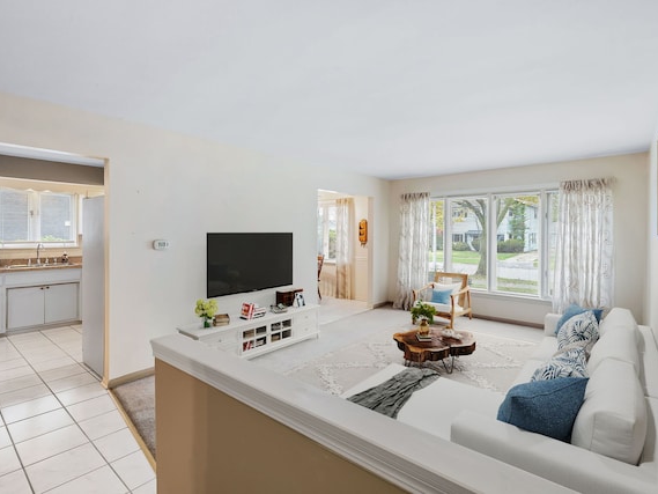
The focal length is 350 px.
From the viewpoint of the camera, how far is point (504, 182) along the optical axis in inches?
222

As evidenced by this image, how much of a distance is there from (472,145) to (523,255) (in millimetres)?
2435

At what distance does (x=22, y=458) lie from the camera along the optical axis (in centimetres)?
227

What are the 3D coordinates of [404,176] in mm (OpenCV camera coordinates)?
(1379, -1294, 6462)

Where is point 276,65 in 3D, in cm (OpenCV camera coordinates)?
(-33, -116, 225)

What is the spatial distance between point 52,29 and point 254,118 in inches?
63.3

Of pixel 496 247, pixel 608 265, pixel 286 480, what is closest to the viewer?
pixel 286 480

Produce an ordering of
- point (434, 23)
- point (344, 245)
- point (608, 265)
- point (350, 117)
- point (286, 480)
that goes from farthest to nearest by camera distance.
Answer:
point (344, 245), point (608, 265), point (350, 117), point (434, 23), point (286, 480)

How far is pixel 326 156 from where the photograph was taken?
4.84 m

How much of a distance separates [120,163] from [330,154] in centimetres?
245

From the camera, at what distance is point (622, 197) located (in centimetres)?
472

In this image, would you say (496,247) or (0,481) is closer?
(0,481)

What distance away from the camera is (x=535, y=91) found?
2.65 metres

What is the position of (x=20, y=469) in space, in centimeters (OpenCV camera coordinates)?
(-191, 137, 218)

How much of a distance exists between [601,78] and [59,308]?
680 cm

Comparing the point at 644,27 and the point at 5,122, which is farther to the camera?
the point at 5,122

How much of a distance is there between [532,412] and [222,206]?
3.61m

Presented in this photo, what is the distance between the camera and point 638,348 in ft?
8.11

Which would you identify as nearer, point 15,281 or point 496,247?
point 15,281

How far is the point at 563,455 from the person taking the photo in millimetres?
1315

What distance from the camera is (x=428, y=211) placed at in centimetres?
643

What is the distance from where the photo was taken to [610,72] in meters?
2.34

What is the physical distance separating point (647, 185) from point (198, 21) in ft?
18.1
